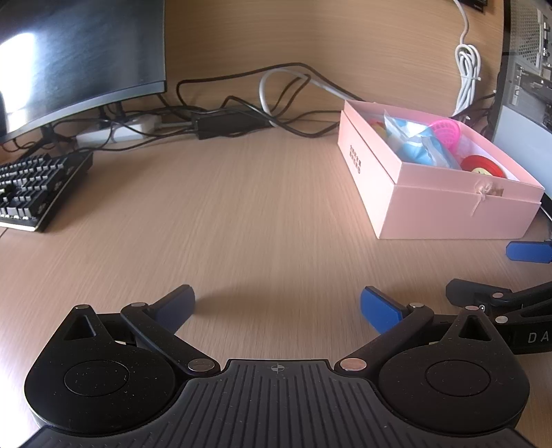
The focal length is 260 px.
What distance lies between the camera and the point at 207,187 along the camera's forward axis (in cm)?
25.4

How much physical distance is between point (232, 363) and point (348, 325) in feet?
0.32

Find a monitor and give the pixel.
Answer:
(76, 51)

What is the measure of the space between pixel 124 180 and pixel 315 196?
0.738ft

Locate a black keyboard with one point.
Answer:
(37, 186)

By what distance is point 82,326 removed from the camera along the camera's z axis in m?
0.07

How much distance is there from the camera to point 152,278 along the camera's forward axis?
0.17 metres

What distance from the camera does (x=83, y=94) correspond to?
0.27 meters

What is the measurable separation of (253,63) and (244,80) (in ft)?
0.12

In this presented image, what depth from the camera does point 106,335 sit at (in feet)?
0.21

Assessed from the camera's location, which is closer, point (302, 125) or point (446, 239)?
point (446, 239)

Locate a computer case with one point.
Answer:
(528,69)

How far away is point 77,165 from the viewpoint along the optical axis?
9.72 inches

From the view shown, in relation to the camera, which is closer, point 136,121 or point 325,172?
point 325,172

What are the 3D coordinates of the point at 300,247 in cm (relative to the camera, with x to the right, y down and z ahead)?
(1.8, 1.2, 19.0)

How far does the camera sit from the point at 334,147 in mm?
332

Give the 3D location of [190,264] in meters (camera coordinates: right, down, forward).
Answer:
(-0.061, 0.024, 0.176)

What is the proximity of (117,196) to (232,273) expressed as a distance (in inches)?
6.89

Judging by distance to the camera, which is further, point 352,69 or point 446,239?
point 352,69

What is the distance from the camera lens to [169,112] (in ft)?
1.32
